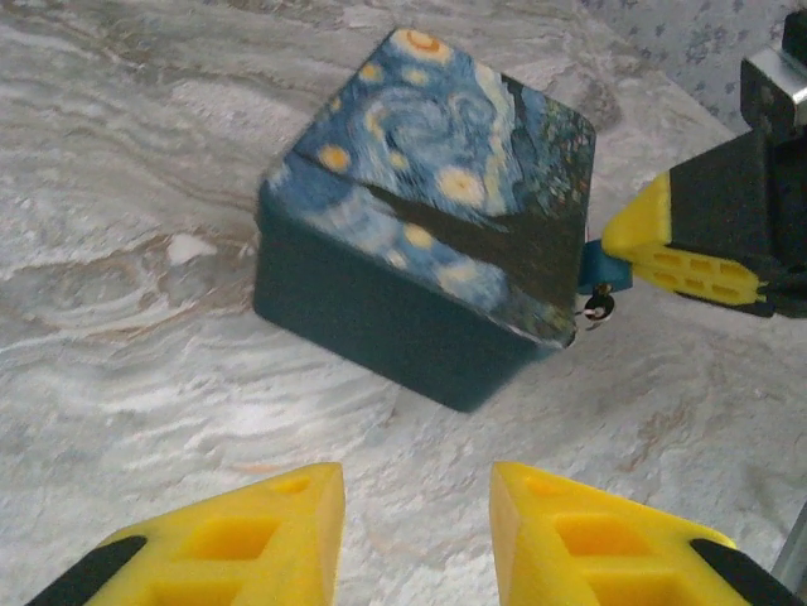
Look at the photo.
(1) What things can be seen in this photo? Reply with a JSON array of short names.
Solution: ["dark teal box with a swirling night sky picture on top", "marbled surface", "yellow and black gripper at the bottom edge", "second yellow and black gripper at the right", "small teal piece with a round metal part"]
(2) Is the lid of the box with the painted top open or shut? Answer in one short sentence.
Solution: The lid of the box is shut.
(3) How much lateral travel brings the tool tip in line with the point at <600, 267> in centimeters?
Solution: 8.1 cm to the right.
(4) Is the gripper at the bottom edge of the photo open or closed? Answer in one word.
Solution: Open
